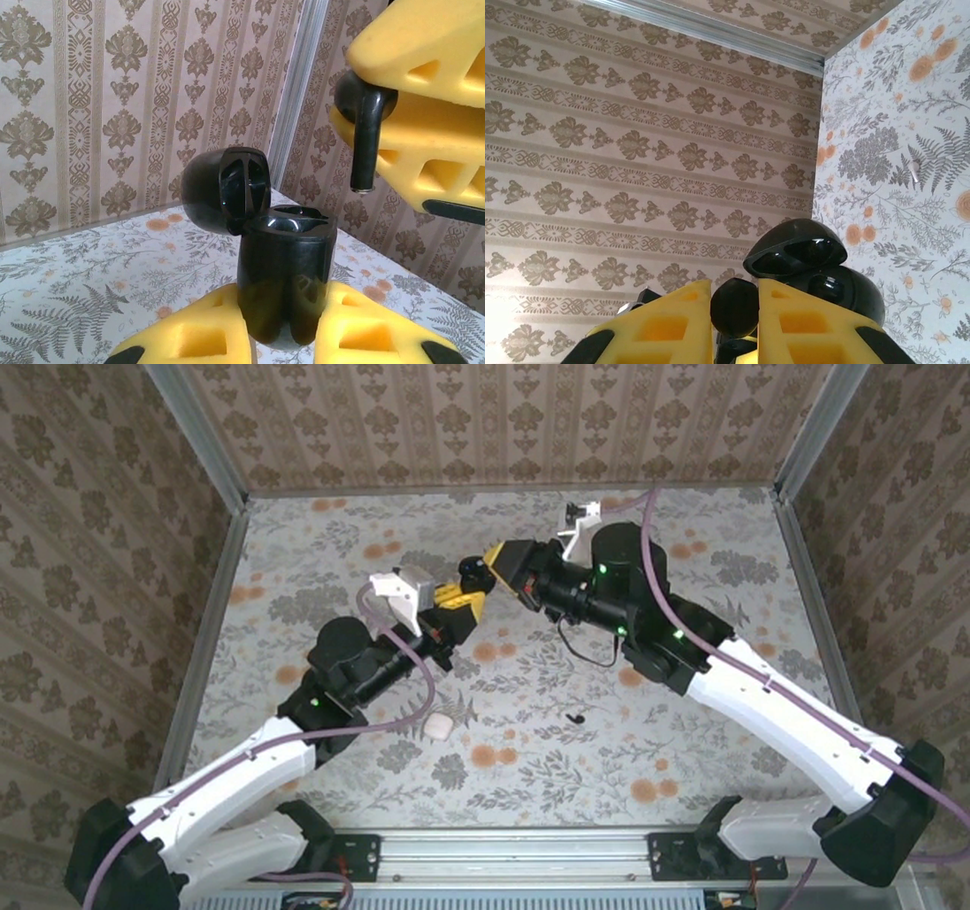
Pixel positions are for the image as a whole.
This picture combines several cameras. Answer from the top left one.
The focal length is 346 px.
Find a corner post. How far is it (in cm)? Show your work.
Pixel: (301, 73)
Edge pixels: (288, 73), (309, 78)
Size in pixels = √((309 − 288)² + (78 − 73)²) = 22 px
Real size ≈ 5.4 cm
Distance from the camera = focal length × real size / size in pixels = 346 × 5.4 / 22 = 84.9 cm
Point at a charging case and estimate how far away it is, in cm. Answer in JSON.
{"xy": [284, 276], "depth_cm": 6.6}
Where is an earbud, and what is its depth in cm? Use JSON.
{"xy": [366, 139], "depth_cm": 8.2}
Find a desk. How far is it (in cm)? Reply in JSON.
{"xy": [69, 266], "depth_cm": 49.7}
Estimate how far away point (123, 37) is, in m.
0.535
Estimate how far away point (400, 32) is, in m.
0.078
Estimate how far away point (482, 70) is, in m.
0.078
